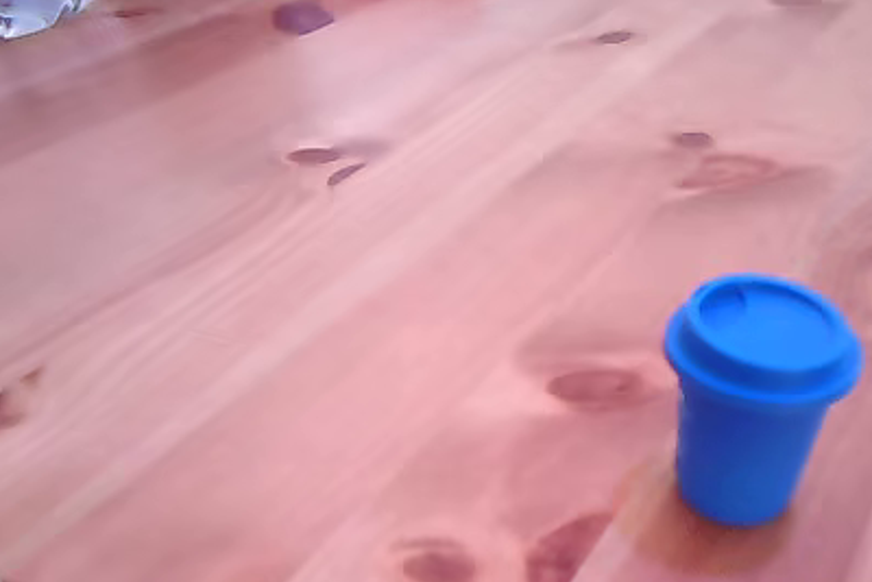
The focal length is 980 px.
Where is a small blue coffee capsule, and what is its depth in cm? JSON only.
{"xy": [761, 404], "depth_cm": 17.3}
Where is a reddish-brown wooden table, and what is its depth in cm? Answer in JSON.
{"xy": [175, 299], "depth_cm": 25.7}
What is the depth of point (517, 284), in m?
0.269
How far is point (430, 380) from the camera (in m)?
0.235
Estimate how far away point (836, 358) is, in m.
0.176
